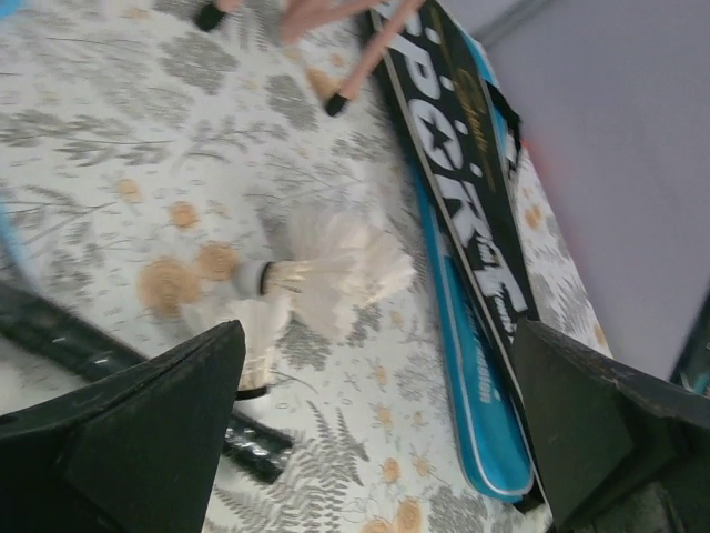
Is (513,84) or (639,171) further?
(513,84)

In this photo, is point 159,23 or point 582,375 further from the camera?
point 159,23

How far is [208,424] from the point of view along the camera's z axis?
121 millimetres

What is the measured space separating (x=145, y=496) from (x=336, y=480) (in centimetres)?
27.7

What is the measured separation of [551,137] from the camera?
2.797 feet

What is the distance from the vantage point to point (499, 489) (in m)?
0.434

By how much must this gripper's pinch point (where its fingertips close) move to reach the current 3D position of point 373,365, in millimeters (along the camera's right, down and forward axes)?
(9, 65, 259)

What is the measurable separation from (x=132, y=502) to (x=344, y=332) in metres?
0.243

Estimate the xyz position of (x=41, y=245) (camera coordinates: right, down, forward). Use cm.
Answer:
(-17.1, -1.1, 27.1)

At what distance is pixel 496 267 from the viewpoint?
0.558 metres

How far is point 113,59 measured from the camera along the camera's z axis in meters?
0.344

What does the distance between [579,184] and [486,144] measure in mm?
275

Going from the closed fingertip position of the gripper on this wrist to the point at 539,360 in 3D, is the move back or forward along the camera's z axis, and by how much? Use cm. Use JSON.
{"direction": "back", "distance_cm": 2.6}

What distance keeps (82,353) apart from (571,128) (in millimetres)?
838

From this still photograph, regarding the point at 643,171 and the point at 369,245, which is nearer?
the point at 369,245

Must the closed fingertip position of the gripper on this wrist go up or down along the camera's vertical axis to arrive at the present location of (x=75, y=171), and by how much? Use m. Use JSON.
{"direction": "up", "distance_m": 0.078}

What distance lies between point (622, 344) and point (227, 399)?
0.858 m

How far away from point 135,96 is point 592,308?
0.776m

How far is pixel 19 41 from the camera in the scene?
0.997 feet

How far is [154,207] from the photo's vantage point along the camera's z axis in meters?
0.325

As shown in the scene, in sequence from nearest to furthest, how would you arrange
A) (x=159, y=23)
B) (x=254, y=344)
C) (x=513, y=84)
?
(x=254, y=344)
(x=159, y=23)
(x=513, y=84)

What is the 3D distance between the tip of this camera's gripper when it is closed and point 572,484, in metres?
0.069

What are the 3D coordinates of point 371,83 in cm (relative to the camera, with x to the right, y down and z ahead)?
(2.0, -21.6, 56.7)

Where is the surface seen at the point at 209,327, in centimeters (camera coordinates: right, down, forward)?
(-8.0, 3.3, 26.8)

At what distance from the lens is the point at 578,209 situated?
837 mm

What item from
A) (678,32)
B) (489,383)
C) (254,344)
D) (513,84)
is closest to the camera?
(254,344)

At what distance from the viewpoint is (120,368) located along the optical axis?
0.801ft
